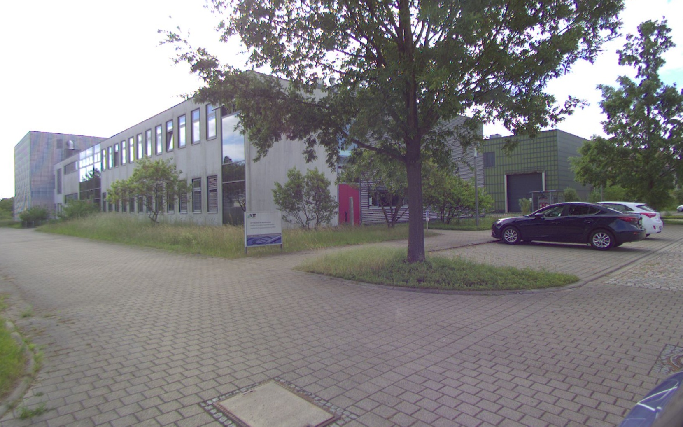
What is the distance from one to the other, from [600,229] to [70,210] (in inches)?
1388

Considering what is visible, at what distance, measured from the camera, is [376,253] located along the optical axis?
364 inches

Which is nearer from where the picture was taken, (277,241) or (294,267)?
(294,267)

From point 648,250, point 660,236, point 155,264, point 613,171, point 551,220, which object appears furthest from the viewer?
point 613,171

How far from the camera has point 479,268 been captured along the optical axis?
26.6 feet

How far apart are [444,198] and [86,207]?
30.8 meters

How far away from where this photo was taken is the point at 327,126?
26.6 ft

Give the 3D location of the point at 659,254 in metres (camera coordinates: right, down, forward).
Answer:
(8.66, 1.06, 11.68)

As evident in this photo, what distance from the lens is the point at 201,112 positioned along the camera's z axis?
23.1 meters

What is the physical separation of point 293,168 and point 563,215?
1078 cm

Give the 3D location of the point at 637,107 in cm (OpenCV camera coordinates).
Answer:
(1882, -651, 2689)

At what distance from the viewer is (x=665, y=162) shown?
26704mm

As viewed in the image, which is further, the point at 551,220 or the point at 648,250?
the point at 551,220

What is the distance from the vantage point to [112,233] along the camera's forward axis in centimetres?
2009

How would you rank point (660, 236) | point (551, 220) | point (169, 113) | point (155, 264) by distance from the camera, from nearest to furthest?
1. point (155, 264)
2. point (551, 220)
3. point (660, 236)
4. point (169, 113)

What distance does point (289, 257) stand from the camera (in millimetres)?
10759

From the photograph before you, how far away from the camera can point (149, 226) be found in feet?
66.2

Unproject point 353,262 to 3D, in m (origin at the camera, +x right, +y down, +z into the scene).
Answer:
(0.24, 0.95, 8.41)

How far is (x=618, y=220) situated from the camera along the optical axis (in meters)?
12.5

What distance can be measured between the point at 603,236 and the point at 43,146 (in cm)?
6375

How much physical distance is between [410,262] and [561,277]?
8.97 feet

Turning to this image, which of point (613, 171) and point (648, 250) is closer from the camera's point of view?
point (648, 250)

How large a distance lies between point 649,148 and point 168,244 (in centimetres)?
3013
